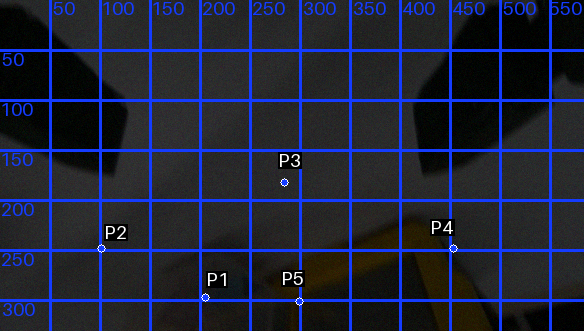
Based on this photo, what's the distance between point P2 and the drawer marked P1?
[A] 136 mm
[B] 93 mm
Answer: [A]
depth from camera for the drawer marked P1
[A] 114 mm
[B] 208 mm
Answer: [B]
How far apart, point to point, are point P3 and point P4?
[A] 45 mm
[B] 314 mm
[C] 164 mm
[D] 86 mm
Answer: [C]
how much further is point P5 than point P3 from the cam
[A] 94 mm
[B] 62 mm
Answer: [B]
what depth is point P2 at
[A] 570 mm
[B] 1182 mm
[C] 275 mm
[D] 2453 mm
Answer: [C]
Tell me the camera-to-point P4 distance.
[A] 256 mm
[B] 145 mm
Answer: [A]
